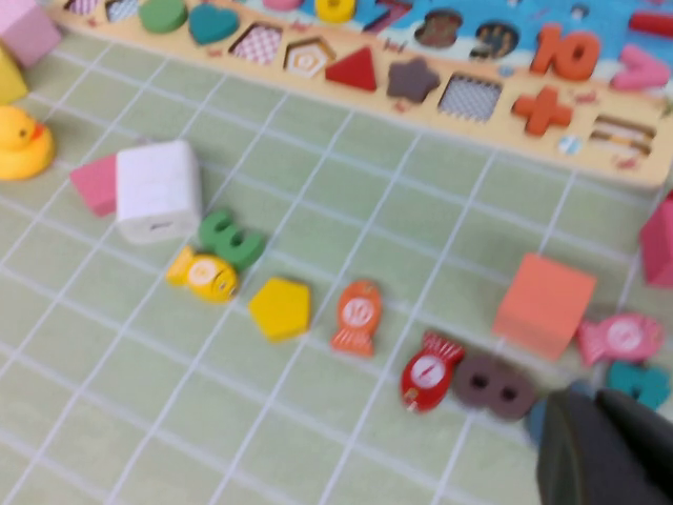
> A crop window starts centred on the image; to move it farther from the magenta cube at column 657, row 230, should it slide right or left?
left
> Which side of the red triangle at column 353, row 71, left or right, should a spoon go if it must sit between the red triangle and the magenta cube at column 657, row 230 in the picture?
right
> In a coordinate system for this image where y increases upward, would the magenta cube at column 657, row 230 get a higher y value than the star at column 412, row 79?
no
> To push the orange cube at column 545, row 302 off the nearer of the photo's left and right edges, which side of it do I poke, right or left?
left
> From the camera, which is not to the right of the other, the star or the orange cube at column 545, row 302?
the star
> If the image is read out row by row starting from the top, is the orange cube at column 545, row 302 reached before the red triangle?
no
